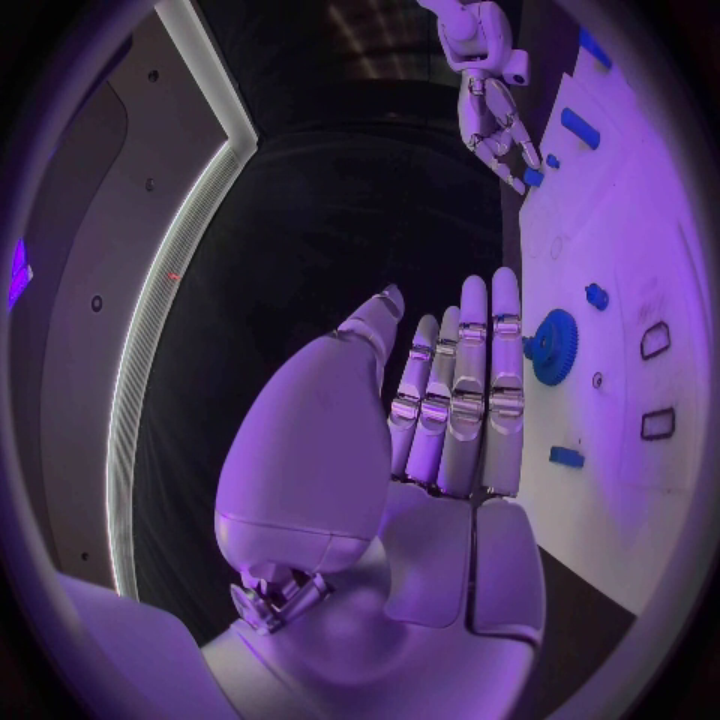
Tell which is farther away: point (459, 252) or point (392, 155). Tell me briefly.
Point (392, 155), I'd say.
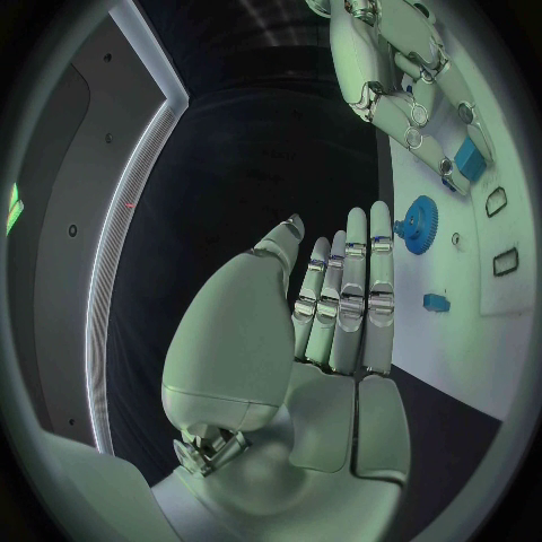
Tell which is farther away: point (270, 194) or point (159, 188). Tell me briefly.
Point (159, 188), I'd say.
